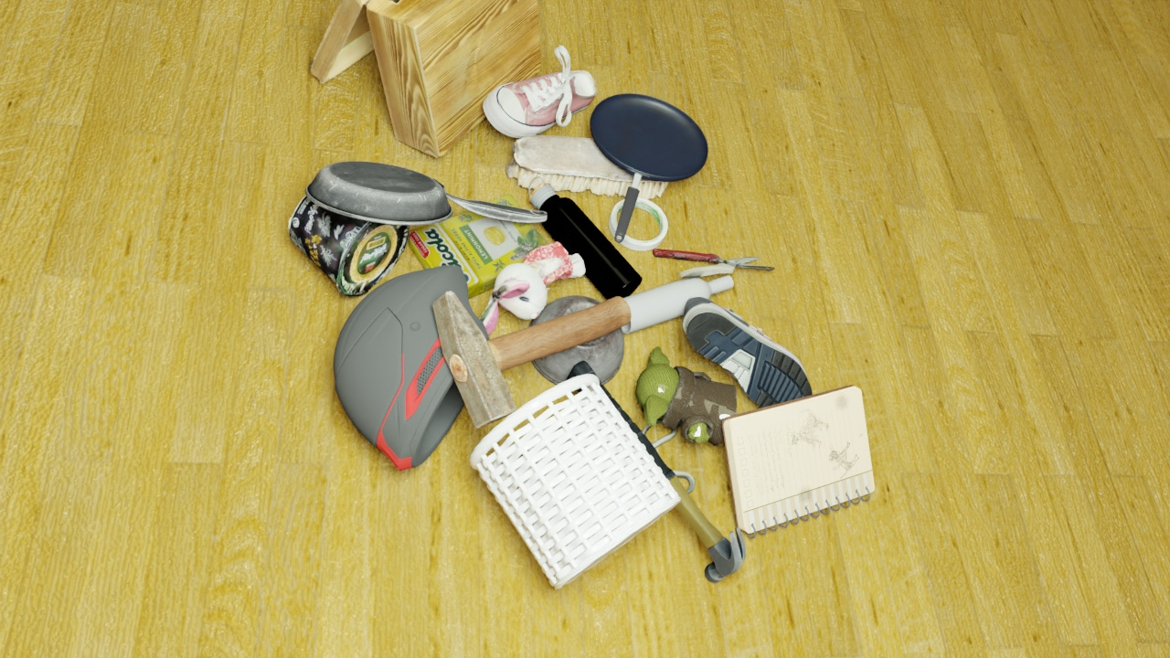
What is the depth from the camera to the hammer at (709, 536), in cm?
108.6
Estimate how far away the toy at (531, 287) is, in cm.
116.8
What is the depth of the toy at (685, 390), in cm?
116.2
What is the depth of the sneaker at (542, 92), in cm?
133.7
